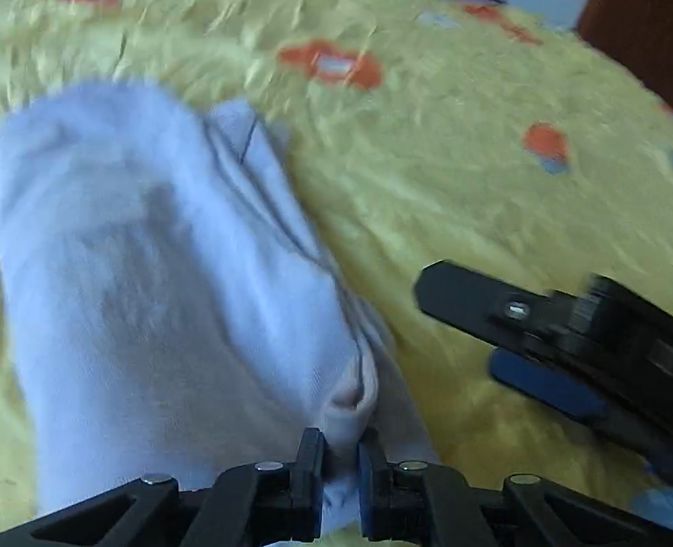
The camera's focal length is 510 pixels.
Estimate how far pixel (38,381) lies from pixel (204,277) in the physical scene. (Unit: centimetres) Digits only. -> 7.6
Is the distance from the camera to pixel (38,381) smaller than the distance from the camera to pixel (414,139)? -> yes
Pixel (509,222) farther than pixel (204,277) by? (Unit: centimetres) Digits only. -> 11.5
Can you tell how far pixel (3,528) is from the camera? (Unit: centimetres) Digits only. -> 13.2
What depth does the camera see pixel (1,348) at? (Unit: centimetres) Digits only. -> 17.7
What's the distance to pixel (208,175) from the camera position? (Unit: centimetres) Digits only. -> 23.7
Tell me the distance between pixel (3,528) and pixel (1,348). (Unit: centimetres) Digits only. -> 7.5
